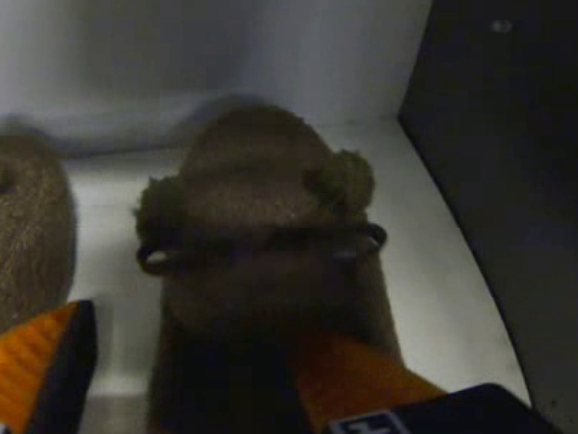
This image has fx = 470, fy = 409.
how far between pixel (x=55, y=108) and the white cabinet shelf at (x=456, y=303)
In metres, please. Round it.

It's about 0.23 metres.

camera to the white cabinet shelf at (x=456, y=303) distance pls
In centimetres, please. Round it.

Somewhere near 22 centimetres.

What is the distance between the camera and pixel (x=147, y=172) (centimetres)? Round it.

Roughly 25 centimetres from the viewpoint.

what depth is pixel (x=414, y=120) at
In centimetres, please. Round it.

About 25 centimetres from the camera.

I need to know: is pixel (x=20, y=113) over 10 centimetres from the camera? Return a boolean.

True

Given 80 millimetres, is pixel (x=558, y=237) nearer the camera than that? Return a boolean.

False

